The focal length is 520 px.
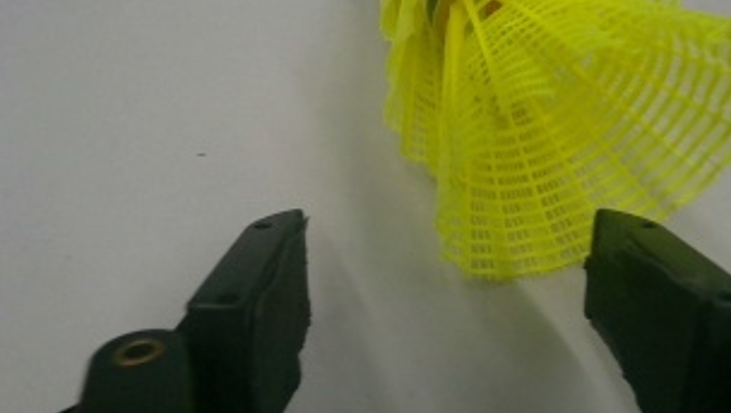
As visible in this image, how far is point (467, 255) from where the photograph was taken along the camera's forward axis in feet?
0.377

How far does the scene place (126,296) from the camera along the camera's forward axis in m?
0.113

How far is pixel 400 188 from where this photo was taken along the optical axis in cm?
12.9

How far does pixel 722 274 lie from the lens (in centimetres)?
6.5

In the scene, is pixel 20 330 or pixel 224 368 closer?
pixel 224 368

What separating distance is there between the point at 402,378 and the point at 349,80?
0.271 feet

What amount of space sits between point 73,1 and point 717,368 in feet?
0.593

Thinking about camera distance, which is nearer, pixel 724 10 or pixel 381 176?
pixel 381 176

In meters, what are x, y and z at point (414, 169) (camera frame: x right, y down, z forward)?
(0.013, -0.009, 0.132)

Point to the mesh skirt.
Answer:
[578,106]

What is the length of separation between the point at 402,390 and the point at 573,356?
37 mm

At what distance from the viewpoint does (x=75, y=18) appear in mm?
156

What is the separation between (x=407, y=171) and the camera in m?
0.132

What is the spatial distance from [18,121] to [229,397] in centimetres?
10.9

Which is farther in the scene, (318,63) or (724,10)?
(724,10)

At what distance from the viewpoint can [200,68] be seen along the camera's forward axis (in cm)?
14.7

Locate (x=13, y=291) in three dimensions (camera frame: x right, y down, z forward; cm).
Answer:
(-7.2, 1.8, 11.3)

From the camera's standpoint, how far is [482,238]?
0.113 metres
